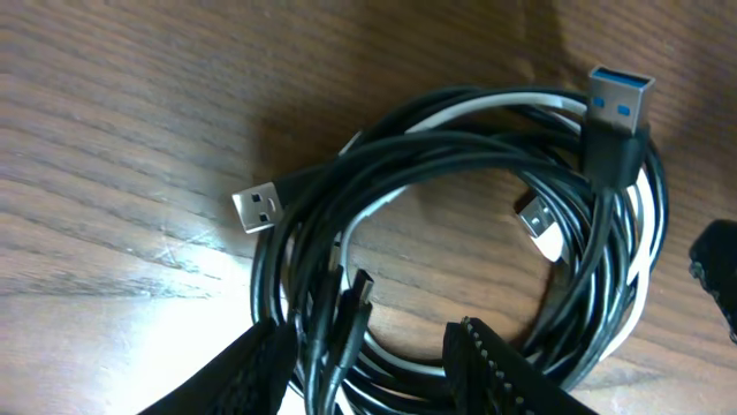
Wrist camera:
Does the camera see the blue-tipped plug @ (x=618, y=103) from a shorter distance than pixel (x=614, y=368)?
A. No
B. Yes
B

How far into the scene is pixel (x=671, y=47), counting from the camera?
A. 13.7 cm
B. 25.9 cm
A

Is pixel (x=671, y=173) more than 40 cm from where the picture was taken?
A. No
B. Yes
A

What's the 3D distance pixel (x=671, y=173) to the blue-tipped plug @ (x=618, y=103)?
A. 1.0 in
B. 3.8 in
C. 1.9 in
B

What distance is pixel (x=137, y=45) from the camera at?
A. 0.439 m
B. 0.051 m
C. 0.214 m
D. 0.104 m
D

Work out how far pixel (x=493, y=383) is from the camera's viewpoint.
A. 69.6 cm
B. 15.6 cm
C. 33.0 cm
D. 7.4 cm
D

